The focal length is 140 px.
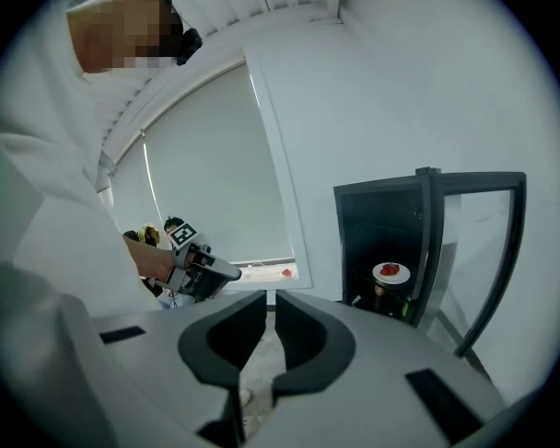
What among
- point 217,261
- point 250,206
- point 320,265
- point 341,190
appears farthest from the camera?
point 250,206

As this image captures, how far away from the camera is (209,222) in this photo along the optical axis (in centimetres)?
140.2

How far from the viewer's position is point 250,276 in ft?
4.384

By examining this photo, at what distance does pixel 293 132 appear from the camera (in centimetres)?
87.0

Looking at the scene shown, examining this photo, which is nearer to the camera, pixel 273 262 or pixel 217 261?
pixel 217 261

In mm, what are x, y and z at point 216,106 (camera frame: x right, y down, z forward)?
(-632, -1203, 1088)

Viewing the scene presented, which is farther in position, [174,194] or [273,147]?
[174,194]

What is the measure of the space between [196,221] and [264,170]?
982 millimetres

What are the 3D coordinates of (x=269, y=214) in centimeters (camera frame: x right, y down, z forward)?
(-9.3, -8.1, 121.5)

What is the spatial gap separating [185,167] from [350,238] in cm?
171.5

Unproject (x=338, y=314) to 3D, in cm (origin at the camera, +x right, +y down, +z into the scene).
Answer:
(3.4, 5.2, 6.9)

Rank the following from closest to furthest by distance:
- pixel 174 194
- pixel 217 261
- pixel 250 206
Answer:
pixel 217 261 < pixel 250 206 < pixel 174 194

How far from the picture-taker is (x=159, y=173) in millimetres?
1448

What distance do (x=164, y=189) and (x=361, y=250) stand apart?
2.173 metres

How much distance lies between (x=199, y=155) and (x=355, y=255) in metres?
1.610

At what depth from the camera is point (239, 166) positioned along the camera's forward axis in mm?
1177

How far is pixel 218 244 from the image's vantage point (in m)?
1.441

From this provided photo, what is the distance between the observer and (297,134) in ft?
2.845

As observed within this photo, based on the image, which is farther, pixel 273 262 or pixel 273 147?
pixel 273 262

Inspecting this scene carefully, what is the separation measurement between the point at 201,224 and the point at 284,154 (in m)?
1.165

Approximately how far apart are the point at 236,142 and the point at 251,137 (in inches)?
6.23

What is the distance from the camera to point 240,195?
1239mm

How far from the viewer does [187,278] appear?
0.831ft
